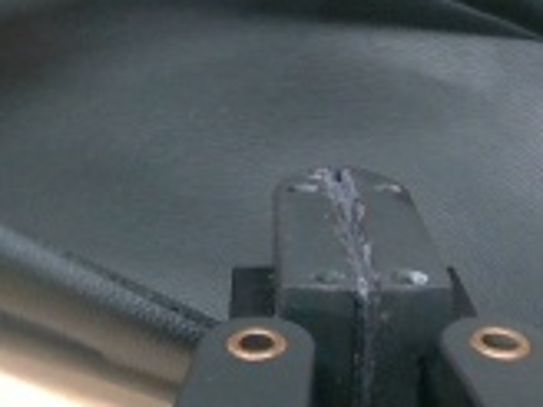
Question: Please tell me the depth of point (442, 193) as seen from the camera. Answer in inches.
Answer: Its depth is about 6 in.

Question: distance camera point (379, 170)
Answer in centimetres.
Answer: Roughly 15 cm.

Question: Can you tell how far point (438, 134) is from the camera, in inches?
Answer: Depth: 6 in.

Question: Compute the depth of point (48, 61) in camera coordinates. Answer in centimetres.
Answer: Estimated at 17 cm.

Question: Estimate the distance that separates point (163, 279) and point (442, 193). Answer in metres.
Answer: About 0.06 m, straight-line.

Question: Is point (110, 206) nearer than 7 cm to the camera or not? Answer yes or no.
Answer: no

